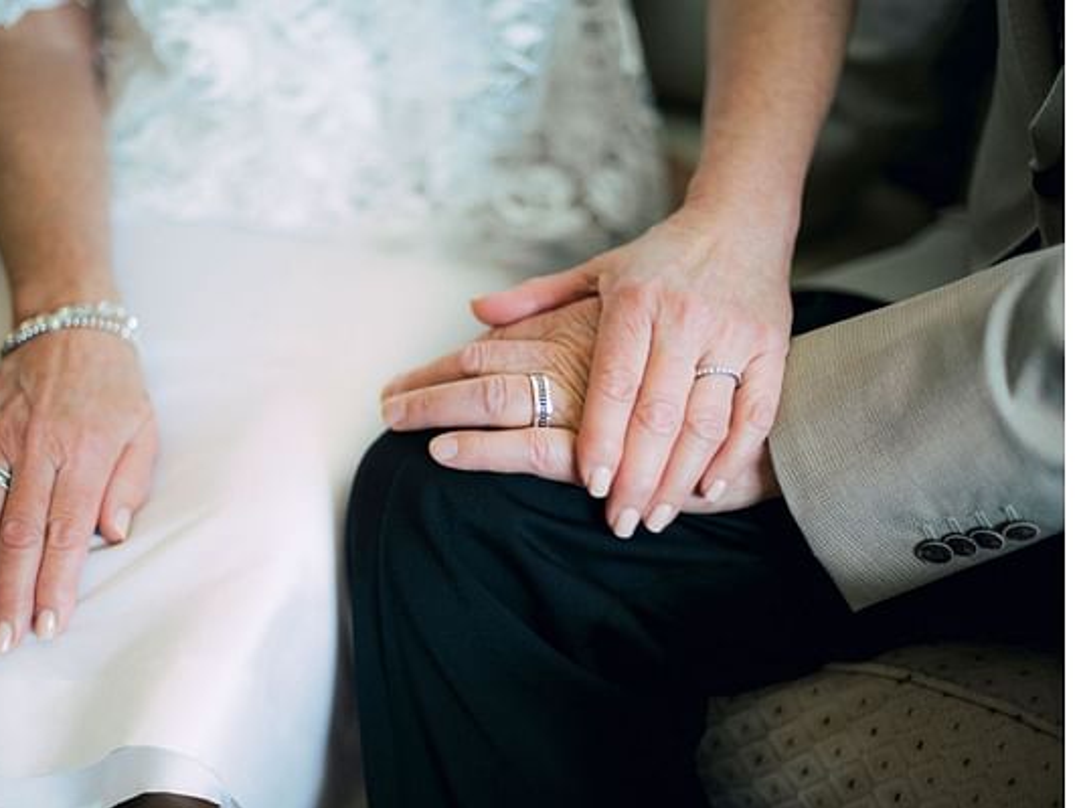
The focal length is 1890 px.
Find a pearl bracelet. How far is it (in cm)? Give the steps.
Position in the image: (75, 320)
Opposite edges: (9, 333), (134, 316)
Apparent size = sqrt((134 - 9)^2 + (333 - 316)^2) = 126 px
Real size: about 6.3 cm
Distance from the camera = focal length * real size / apparent size = 1890 * 6.3 / 126 = 94.5 cm
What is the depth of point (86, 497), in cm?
86.9
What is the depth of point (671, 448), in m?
0.823
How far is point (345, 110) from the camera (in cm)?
104.8
